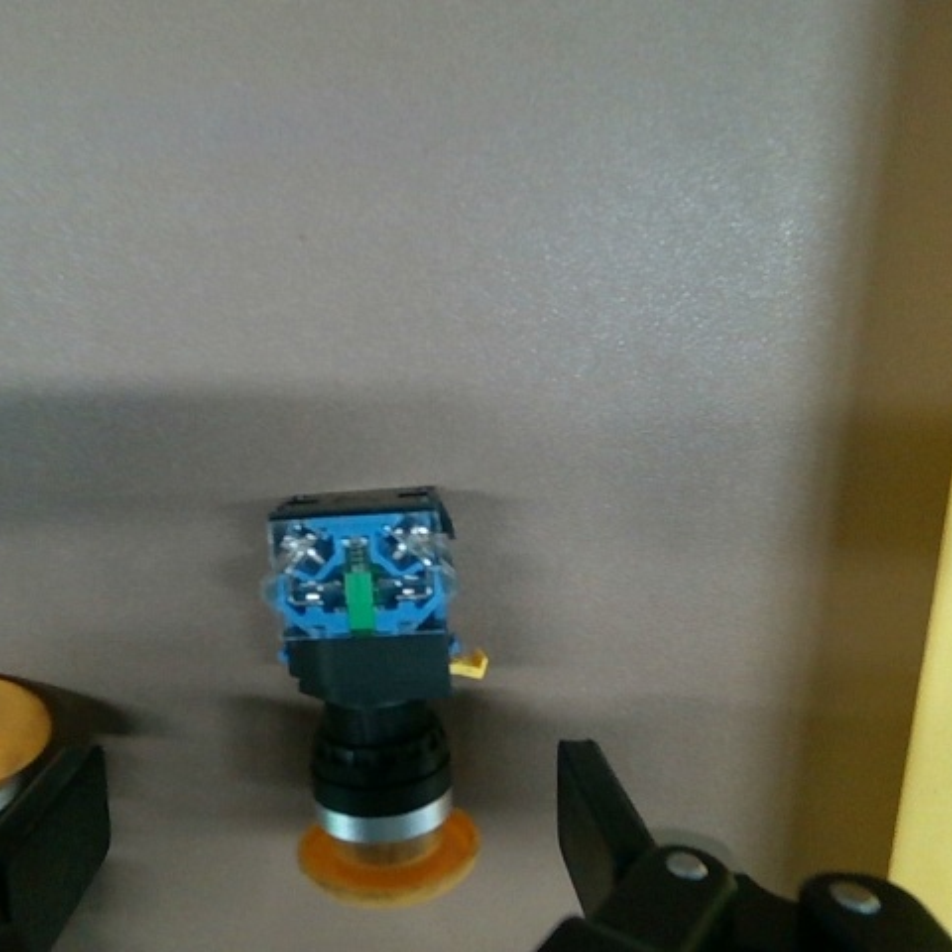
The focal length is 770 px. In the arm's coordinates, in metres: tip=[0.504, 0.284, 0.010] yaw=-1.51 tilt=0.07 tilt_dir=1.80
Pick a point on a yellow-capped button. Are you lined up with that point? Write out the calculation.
Yellow-capped button: at (363, 665)
Spot straight below the gripper: (332, 758)
Error right in the picture ≈ 0.009 m
Error up in the picture ≈ 0.026 m
Picture right, in the arm's axes = (cos(yaw), sin(yaw)) = (cos(-1.51), sin(-1.51)) = (0.061, -0.998)
Picture up, in the arm's axes = (-sin(yaw), cos(yaw)) = (0.998, 0.061)
Move = error right × picture right + error up × picture up = 0.009 × (0.061, -0.998) + 0.026 × (0.998, 0.061) = (0.026, -0.007) m
Target = tip + move = (0.504, 0.284) + (0.026, -0.007) = (0.530, 0.277) m
Length of the move = √(0.026² + (-0.007)²) = 0.027 m
Lined up (within 0.02 m)? 0.027 ≥ 0.02, so no
